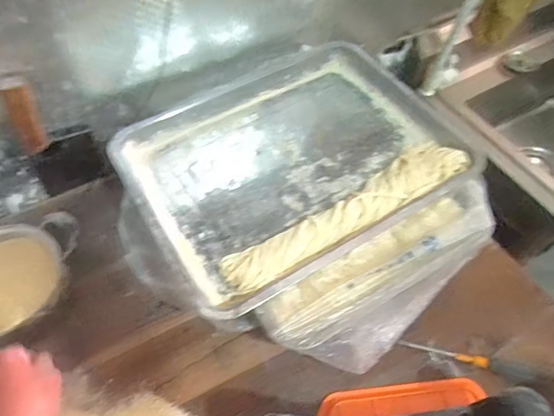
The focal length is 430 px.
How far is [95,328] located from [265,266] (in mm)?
254

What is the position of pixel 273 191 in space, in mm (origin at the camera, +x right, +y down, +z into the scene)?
(-5, -23, 593)

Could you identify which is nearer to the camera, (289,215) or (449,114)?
(289,215)

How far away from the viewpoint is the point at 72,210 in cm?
67.5

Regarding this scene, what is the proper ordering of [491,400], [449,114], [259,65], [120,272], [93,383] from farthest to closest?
[449,114], [259,65], [120,272], [93,383], [491,400]

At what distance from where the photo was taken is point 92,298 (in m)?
0.587

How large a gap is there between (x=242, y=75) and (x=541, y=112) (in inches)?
37.86

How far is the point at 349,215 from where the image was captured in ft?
1.768

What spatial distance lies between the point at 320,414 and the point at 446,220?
0.294 metres

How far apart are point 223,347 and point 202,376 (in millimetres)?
44

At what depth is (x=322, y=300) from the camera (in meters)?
0.518

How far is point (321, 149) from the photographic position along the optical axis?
2.088ft

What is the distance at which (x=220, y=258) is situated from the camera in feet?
1.771

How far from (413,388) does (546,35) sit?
3.558ft

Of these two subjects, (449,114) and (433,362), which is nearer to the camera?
(433,362)

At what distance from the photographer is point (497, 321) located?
56.6 cm

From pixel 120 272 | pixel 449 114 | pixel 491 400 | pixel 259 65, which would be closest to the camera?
pixel 491 400

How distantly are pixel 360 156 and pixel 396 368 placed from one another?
0.292 m

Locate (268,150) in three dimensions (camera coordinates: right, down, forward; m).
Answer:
(-0.012, -0.086, 0.641)

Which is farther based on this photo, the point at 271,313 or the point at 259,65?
the point at 259,65

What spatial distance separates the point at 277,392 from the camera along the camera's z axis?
0.525 metres

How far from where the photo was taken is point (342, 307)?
20.05 inches

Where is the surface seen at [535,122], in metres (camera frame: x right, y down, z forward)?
(0.767, -0.253, 1.270)
